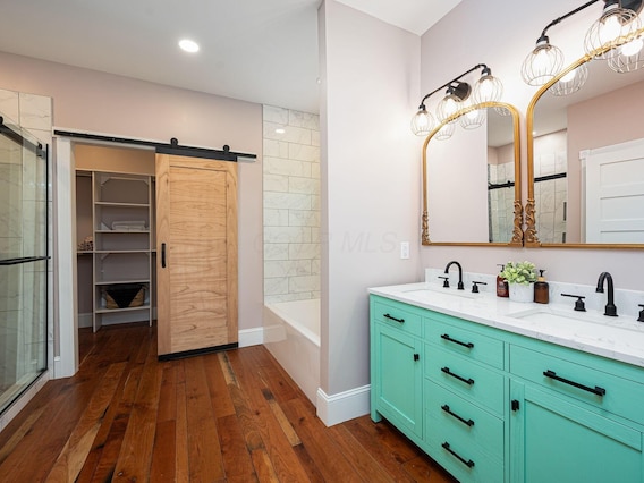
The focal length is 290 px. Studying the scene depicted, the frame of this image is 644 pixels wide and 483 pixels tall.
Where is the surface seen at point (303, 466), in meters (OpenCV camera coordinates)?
(-0.10, 1.16, 1.48)

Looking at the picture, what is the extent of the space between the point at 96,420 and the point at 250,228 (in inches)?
78.5

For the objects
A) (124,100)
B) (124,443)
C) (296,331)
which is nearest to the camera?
(124,443)

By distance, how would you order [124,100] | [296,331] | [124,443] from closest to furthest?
1. [124,443]
2. [296,331]
3. [124,100]

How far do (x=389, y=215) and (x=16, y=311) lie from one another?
2910mm

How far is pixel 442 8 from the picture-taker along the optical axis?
6.37ft

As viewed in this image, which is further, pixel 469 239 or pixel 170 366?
pixel 170 366

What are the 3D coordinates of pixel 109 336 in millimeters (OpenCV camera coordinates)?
(-2539, 1132, 3459)

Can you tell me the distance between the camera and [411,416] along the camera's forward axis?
1.56 metres

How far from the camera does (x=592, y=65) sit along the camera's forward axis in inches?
51.4

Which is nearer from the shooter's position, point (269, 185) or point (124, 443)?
point (124, 443)

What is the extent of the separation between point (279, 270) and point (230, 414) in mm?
1662

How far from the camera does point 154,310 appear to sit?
4157mm

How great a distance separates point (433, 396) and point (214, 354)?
229cm

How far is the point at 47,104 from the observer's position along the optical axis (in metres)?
2.45

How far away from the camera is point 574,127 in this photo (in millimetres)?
1379

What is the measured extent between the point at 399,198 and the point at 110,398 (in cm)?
257

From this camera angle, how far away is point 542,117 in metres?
1.49

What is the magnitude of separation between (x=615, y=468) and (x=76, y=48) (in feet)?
12.8

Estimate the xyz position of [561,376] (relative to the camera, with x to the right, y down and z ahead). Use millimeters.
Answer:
(784, 443, 933)

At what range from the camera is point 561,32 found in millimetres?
1403

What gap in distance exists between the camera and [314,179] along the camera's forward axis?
358 cm
